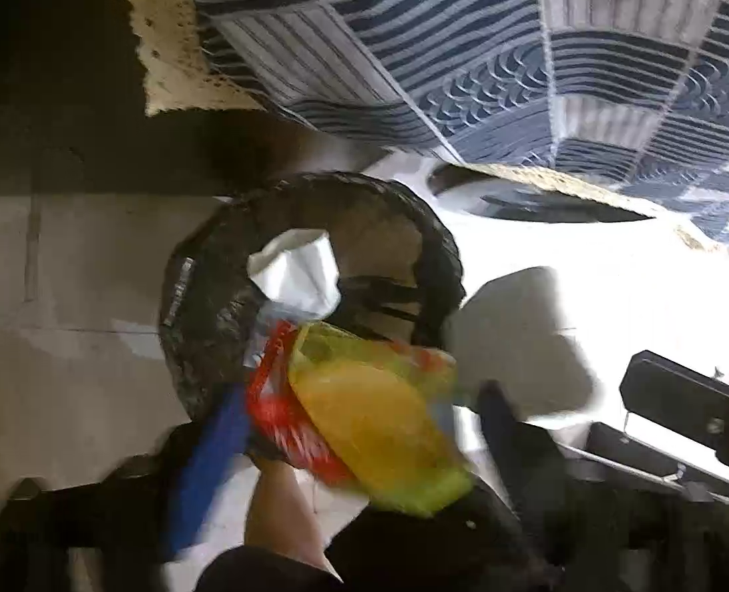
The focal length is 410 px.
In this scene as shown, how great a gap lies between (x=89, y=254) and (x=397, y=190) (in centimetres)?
66.8

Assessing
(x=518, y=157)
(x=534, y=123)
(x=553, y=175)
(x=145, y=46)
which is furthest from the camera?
(x=553, y=175)

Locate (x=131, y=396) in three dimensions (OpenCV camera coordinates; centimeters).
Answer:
(-47.5, 20.9, 72.8)

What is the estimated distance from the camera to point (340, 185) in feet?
1.084

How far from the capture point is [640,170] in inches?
11.17

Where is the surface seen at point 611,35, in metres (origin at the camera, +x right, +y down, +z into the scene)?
(0.111, -0.116, 0.132)

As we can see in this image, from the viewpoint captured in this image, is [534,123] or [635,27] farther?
[534,123]

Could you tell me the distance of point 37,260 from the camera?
0.635m

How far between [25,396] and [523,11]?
0.994 metres

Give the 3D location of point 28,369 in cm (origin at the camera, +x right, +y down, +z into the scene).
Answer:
(-70.0, 16.0, 64.0)

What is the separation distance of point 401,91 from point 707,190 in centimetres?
33.1

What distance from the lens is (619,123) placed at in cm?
21.9

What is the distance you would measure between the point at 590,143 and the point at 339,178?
0.667ft

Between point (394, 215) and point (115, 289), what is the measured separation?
2.047 feet

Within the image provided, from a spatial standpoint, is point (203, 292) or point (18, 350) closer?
point (203, 292)

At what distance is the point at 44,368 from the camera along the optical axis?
0.654m

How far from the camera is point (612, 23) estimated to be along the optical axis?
0.124 meters

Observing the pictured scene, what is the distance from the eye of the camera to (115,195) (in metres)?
0.681

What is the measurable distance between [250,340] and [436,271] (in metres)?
0.189

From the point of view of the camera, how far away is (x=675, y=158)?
0.773 feet

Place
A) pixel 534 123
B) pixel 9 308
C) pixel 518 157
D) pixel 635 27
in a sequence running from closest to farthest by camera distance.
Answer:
pixel 635 27
pixel 534 123
pixel 518 157
pixel 9 308

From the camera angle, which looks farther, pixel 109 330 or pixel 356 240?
pixel 109 330

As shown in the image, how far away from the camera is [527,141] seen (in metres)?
0.269
